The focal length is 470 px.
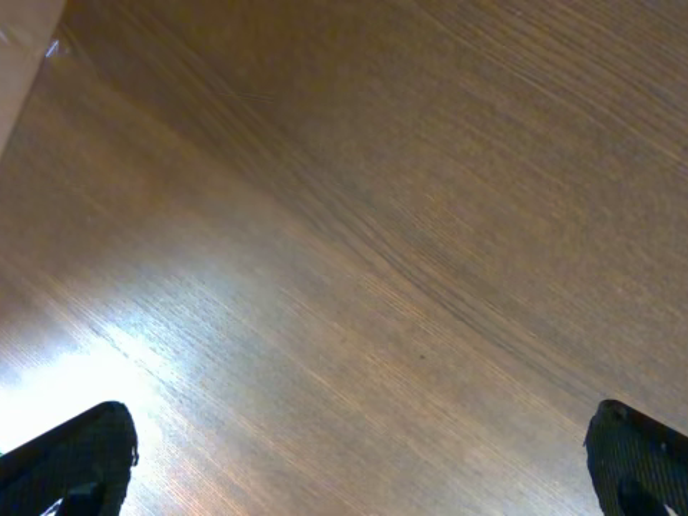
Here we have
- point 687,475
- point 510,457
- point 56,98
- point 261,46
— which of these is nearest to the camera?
point 687,475

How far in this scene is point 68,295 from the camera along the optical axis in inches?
17.73

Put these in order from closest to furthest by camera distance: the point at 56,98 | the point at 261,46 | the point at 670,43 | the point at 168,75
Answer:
the point at 670,43
the point at 261,46
the point at 168,75
the point at 56,98

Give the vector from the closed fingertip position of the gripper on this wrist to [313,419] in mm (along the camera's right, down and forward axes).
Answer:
(-29, 100, 292)

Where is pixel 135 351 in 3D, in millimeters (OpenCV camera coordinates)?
(-190, 86, 434)

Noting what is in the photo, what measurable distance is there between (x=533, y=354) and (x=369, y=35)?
0.864ft

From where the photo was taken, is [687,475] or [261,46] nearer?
[687,475]

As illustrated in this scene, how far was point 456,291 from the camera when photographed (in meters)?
0.341

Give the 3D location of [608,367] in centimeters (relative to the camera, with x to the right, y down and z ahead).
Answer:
(18.5, 7.7, 31.4)

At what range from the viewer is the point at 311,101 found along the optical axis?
36.0 centimetres

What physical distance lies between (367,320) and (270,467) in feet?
0.530

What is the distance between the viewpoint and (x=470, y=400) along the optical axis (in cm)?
34.6

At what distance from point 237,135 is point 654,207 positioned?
0.311 metres

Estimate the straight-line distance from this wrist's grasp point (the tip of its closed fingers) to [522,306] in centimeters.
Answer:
26.4

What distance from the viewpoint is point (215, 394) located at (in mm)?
413

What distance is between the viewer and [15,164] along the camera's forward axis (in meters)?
0.452

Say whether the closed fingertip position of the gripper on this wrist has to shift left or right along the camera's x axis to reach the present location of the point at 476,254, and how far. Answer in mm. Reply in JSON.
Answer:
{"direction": "right", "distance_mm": 93}

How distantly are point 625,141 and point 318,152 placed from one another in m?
0.216

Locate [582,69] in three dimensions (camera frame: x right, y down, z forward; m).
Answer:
(0.160, -0.126, 0.302)

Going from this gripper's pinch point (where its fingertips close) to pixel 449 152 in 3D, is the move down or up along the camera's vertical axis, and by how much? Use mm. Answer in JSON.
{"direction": "up", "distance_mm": 110}

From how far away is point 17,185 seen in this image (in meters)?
0.454

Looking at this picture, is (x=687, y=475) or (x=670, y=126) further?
(x=670, y=126)

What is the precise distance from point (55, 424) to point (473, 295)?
0.428 metres

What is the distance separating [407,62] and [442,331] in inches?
7.88

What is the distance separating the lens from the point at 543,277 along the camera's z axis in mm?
322

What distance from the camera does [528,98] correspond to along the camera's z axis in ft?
1.030

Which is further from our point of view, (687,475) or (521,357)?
(521,357)
